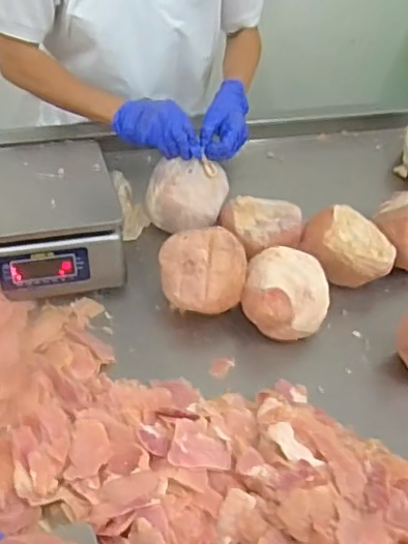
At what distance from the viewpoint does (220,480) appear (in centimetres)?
68.1

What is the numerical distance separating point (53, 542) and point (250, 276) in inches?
19.41

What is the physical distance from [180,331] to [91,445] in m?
0.233

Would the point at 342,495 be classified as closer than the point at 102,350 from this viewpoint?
Yes

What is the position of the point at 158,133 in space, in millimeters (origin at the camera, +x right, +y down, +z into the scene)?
(-68, -203, 938)

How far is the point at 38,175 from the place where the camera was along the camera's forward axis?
34.74 inches

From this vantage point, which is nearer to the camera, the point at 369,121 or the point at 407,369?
the point at 407,369

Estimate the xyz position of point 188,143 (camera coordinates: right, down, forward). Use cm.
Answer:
(-2.4, -19.1, 95.0)

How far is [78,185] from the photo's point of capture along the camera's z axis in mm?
888

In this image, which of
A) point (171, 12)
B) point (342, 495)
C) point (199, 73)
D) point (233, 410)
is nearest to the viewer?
point (342, 495)

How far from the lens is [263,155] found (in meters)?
1.186

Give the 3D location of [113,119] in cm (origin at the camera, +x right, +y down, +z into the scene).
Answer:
(-13.9, -22.9, 95.6)

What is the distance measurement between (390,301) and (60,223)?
513mm

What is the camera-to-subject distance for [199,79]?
1113 mm

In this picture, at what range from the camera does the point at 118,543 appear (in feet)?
1.916

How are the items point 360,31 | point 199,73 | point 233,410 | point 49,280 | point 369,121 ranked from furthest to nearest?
point 360,31 → point 369,121 → point 199,73 → point 49,280 → point 233,410

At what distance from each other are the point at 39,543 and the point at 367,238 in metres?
0.656

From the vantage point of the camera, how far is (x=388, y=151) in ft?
3.957

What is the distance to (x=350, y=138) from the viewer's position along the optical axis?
1.240 metres

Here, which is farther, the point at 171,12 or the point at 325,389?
the point at 171,12

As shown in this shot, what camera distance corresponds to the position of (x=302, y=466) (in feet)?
2.232

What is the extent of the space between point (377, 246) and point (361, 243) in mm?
29

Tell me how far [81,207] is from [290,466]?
447 mm
